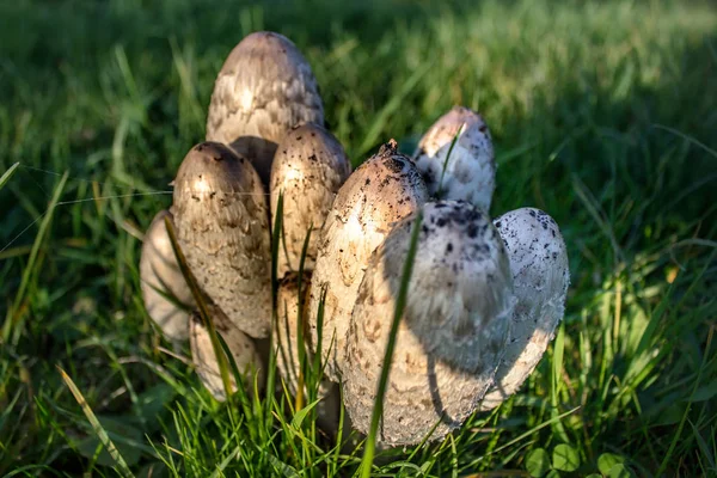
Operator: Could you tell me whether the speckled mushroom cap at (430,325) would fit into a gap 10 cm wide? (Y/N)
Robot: Y.
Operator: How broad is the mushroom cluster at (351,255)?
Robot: ~16.4 cm.
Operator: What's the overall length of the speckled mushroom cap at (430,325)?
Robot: ~8.3 cm.
